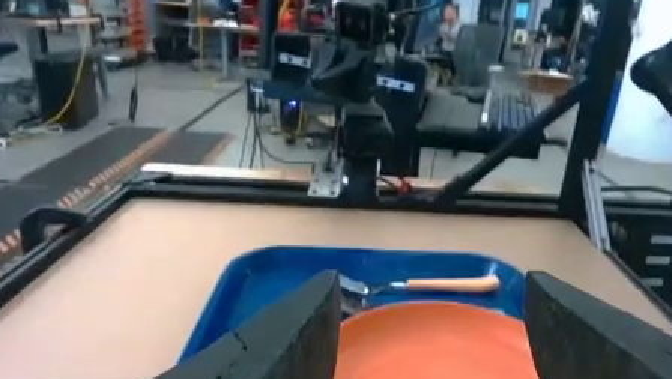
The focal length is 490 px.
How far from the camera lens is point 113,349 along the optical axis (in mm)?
495

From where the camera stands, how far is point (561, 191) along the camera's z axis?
0.843 meters

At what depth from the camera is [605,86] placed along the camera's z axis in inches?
30.39

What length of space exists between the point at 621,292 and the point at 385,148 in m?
0.404

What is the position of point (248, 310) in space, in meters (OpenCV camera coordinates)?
(-0.097, 0.137, 0.557)

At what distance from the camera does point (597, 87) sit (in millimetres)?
775

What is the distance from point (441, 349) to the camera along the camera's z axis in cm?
48.3

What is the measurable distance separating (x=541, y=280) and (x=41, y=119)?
17.798 feet

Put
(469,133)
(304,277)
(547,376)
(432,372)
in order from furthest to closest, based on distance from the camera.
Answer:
1. (469,133)
2. (304,277)
3. (432,372)
4. (547,376)

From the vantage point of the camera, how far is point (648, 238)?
868 mm

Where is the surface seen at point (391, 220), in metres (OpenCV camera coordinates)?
(0.094, 0.052, 0.807)

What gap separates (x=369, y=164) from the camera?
0.833 metres

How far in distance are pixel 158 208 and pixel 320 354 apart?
78.6 centimetres

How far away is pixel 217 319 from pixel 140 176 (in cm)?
47.5

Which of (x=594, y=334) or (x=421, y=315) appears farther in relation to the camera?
(x=421, y=315)

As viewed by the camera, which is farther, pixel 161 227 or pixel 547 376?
pixel 161 227

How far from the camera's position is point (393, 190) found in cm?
89.7

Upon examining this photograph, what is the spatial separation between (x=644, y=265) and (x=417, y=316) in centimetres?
64.6

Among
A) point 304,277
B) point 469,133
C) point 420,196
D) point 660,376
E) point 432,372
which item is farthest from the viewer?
point 469,133

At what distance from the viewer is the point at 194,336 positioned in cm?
48.9

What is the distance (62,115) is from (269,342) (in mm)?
5348

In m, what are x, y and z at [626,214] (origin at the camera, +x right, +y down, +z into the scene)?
(0.545, 0.046, 0.859)

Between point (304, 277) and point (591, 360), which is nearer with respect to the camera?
point (591, 360)
